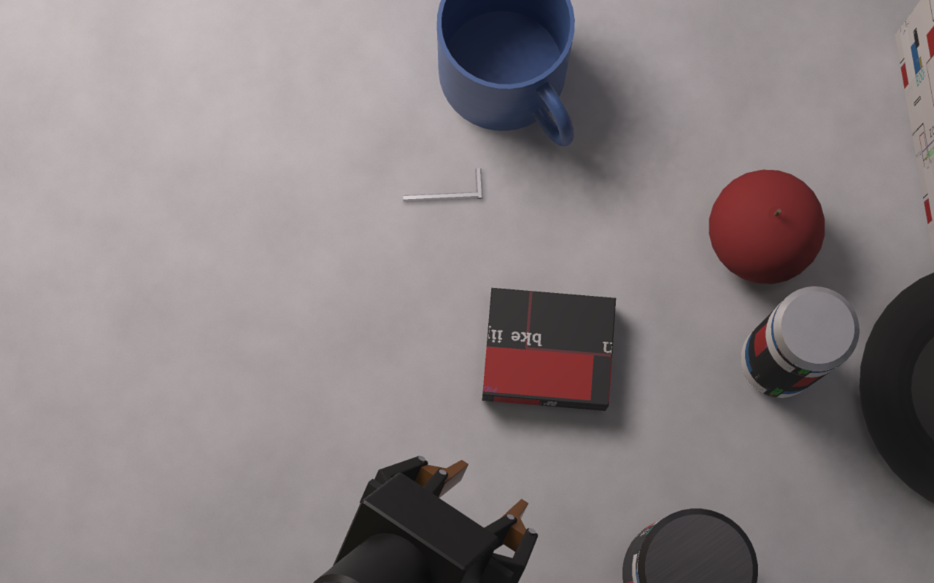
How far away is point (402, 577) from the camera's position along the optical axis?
2.930 feet

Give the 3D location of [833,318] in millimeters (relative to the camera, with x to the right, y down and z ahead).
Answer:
(225, 17, 1057)

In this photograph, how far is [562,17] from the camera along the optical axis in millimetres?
1166

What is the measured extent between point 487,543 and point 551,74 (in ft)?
1.13

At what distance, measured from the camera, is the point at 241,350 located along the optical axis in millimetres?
1188

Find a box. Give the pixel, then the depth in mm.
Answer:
(549, 349), 1160 mm

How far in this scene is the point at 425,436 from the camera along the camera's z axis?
1.18m

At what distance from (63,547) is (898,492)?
567mm

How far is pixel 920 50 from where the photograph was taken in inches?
46.34

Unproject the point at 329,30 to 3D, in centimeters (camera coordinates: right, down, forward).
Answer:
(-9.8, -18.7, 123.2)

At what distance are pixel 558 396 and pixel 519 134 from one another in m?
0.19

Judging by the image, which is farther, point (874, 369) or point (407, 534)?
point (874, 369)

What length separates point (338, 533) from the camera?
116.4 cm

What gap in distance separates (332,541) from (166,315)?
7.64 inches

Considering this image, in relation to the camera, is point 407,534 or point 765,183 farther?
point 765,183

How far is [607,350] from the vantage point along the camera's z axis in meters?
1.16

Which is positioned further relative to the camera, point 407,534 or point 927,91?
point 927,91

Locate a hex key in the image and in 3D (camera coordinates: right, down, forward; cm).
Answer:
[451,195], at (-1.1, -6.7, 120.5)

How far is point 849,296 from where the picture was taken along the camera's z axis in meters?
1.20
